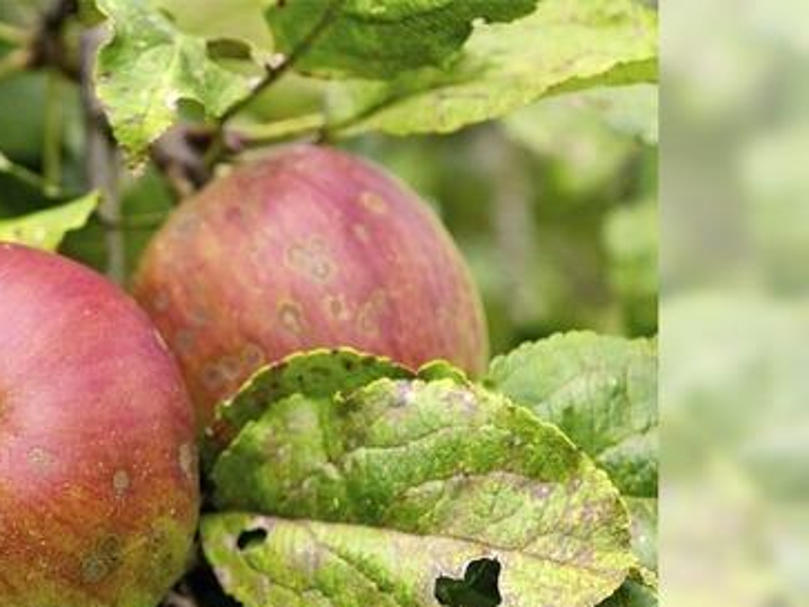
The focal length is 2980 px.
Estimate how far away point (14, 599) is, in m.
0.463
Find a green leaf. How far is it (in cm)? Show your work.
Pixel: (412, 523)
Endpoints: (207, 514), (630, 536)
Span in pixels = sqrt((630 - 207)^2 + (536 - 514)^2) = 424 px
True span: about 6.7 cm
Depth = focal length * true span / span in pixels = 2980 * 6.7 / 424 = 47.1 cm
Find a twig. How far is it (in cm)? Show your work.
Pixel: (101, 156)
Endpoints: (85, 30), (118, 281)
Span in pixels = sqrt((118 - 85)^2 + (281 - 30)^2) = 253 px
True span: about 5.0 cm
Depth = focal length * true span / span in pixels = 2980 * 5.0 / 253 = 58.9 cm
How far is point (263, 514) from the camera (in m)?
0.492
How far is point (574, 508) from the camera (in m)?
0.463
